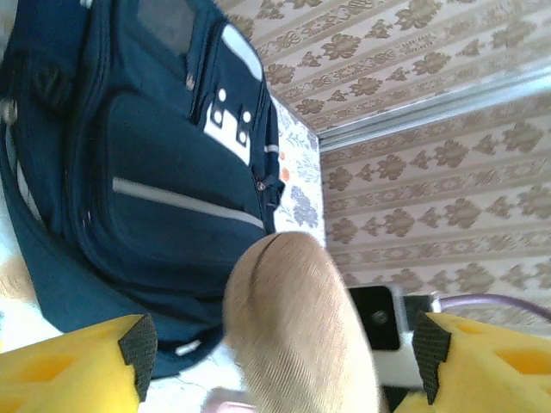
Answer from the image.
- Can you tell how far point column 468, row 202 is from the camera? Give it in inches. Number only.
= 28.3
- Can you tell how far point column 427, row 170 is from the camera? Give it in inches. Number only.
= 30.7
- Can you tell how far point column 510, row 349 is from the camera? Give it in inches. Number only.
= 2.8
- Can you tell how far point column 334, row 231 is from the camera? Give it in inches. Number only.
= 34.2
